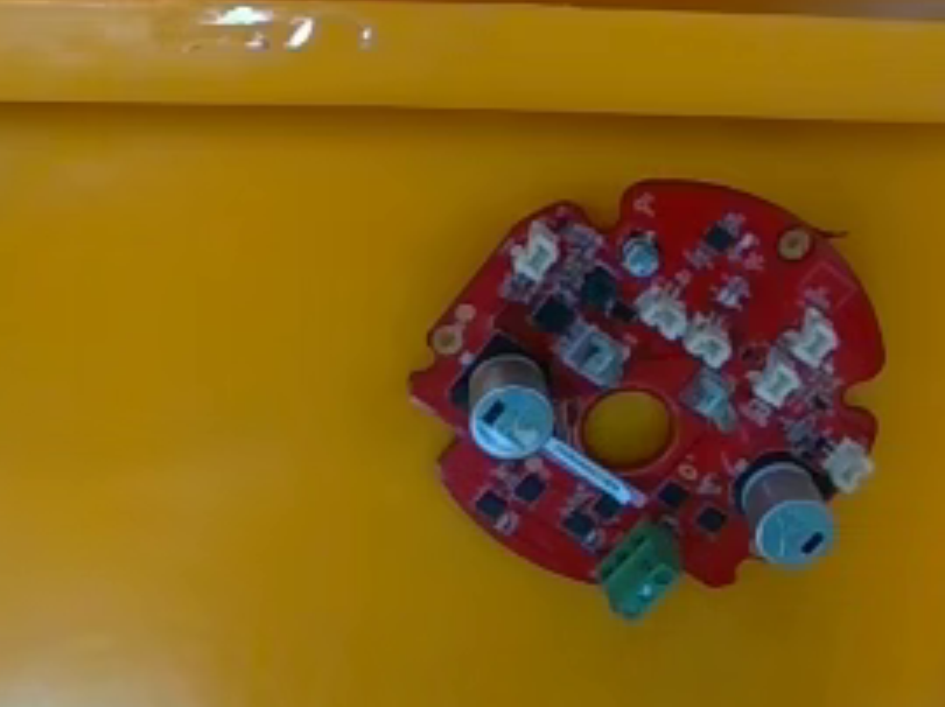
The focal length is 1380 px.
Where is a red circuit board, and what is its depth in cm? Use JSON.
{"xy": [771, 285], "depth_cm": 26.7}
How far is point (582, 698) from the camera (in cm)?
31.1
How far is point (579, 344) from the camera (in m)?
0.271
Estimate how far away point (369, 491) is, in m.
0.289
